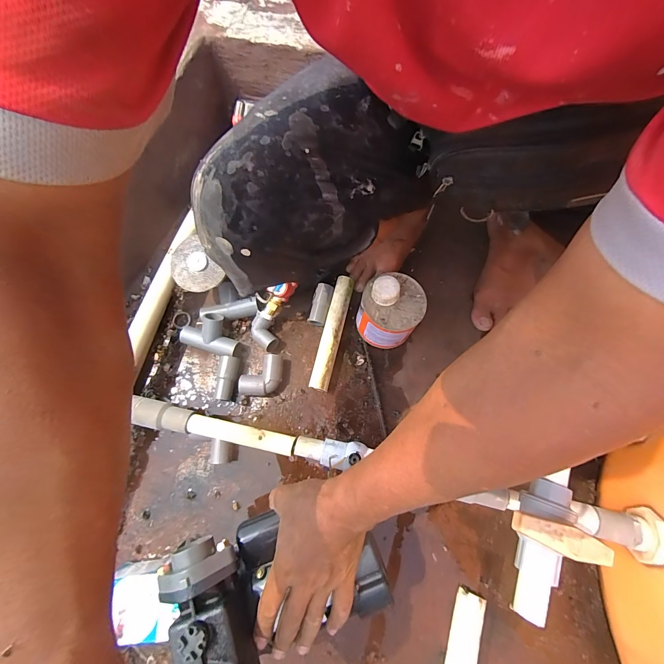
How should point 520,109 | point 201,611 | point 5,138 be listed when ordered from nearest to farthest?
point 5,138
point 520,109
point 201,611

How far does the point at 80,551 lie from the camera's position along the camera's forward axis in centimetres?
15.3

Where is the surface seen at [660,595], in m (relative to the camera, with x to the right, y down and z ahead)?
(0.362, 0.290, 0.357)

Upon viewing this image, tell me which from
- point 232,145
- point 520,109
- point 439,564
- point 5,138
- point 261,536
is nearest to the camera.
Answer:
point 5,138

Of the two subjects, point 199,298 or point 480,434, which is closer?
point 480,434

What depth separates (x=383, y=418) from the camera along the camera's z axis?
0.53m

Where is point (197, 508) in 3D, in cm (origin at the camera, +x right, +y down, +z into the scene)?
(-21.2, 27.7, 50.9)

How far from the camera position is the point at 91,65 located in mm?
122

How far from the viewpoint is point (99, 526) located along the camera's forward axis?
0.532 ft

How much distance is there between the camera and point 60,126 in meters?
0.13

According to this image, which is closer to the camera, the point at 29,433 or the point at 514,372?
the point at 29,433

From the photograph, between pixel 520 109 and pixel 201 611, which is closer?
pixel 520 109

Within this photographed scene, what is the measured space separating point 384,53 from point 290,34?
544 millimetres

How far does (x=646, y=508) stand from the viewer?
384mm

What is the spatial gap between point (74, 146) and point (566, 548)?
42.3 centimetres

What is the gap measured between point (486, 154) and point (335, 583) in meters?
0.42

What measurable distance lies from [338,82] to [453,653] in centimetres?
54.3

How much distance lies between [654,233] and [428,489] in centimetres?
20.1

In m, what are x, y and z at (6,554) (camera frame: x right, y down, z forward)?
(-0.137, 0.093, 0.136)

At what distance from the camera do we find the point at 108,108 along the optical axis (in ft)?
0.44

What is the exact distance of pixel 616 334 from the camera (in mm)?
147

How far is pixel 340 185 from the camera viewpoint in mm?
291

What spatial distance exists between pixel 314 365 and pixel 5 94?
1.571 feet
